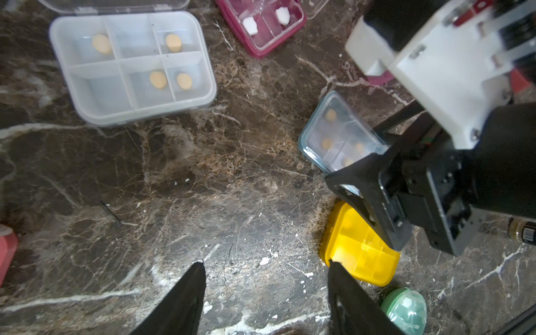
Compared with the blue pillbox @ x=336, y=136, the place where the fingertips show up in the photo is lower.
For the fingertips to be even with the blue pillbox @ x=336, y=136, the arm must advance 129 mm.
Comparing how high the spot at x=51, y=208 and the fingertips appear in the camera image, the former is higher.
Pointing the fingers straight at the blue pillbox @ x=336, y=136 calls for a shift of 75 mm to the right and 26 mm up.
